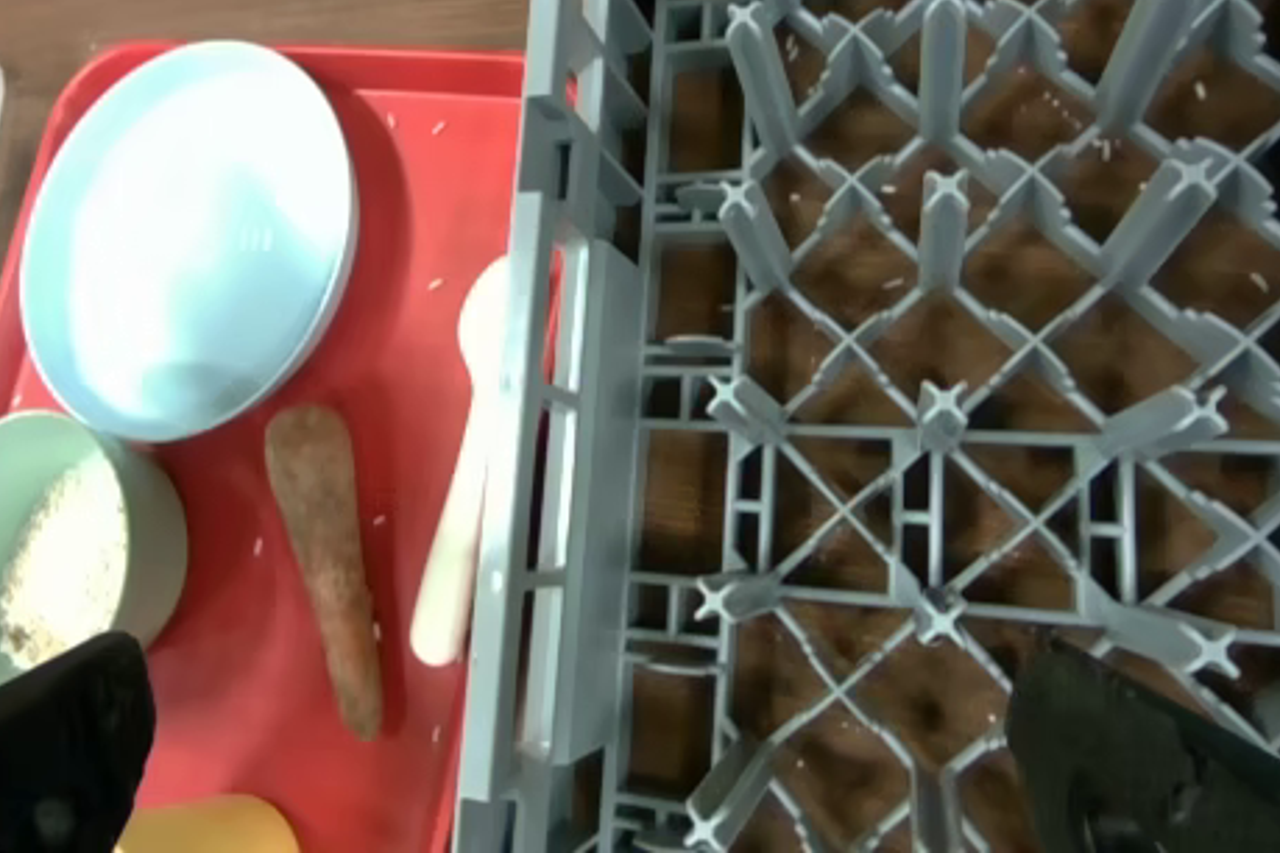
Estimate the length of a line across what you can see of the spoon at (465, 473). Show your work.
True span ~ 15.7 cm
Endpoints: (435, 665), (500, 258)
Span in the image = sqrt((500 - 435)**2 + (665 - 258)**2) = 412 px
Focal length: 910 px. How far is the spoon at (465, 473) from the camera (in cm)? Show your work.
Distance from the camera = focal length * true span / span in the image = 910 * 15.7 / 412 = 34.7 cm
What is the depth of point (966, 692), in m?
0.276
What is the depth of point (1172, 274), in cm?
28.1
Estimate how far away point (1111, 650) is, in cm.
26.2
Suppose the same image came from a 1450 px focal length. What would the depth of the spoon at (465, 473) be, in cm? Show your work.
Distance from the camera = focal length * true span / span in the image = 1450 * 15.7 / 412 = 55.3 cm
